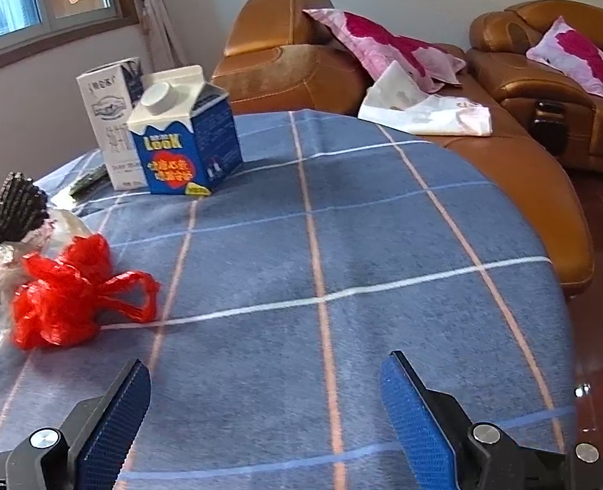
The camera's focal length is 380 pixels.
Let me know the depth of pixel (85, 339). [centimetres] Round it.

Roughly 19 cm from the viewpoint.

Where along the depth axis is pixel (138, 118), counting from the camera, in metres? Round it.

Roughly 0.31 m.

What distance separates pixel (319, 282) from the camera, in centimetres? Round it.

About 22 cm.

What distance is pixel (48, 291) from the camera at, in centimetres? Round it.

Its depth is about 18 cm.

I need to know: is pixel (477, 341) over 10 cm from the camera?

yes

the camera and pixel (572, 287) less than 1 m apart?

yes

